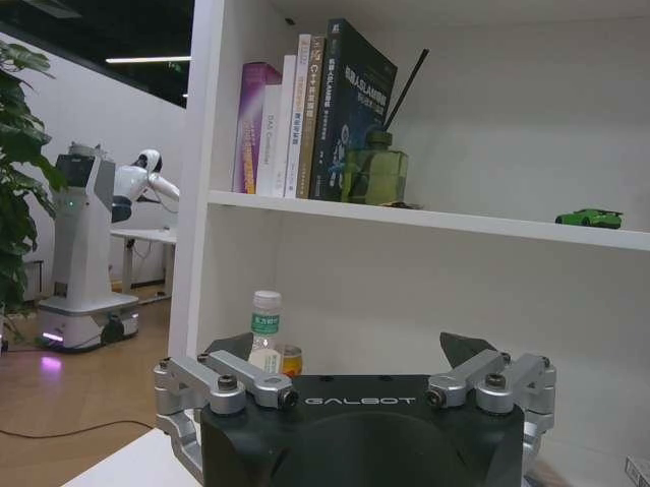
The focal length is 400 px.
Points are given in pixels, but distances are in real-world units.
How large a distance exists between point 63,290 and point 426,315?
2.67 metres

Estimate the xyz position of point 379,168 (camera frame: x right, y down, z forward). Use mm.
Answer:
(83, -115, 609)

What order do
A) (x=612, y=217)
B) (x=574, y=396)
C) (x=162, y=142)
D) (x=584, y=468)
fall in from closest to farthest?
(x=612, y=217) → (x=584, y=468) → (x=574, y=396) → (x=162, y=142)

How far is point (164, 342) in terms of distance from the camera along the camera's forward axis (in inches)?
116.90

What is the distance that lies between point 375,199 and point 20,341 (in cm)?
308.9

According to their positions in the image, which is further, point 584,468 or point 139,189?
point 139,189

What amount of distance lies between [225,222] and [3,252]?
6.407 ft

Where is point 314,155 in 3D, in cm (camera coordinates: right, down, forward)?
(-1.5, -12.8, 58.1)

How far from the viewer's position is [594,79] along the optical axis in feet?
2.00

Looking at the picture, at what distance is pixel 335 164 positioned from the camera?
597 mm

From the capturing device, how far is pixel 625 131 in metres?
0.60

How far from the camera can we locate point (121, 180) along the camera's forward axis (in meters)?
2.92

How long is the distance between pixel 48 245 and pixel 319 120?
3.80 m

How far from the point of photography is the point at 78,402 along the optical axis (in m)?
2.03

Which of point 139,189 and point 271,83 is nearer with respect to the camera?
point 271,83

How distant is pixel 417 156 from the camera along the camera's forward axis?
2.335 feet

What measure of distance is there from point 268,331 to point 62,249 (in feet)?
8.45

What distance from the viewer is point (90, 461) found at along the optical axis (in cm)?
159.0

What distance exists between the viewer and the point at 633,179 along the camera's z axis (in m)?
0.60

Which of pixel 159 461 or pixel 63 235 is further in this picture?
pixel 63 235

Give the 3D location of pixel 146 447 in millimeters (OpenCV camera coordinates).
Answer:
(-237, 273, 525)

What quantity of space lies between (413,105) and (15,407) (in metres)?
2.30

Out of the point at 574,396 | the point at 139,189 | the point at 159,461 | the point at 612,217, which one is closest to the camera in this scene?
the point at 612,217
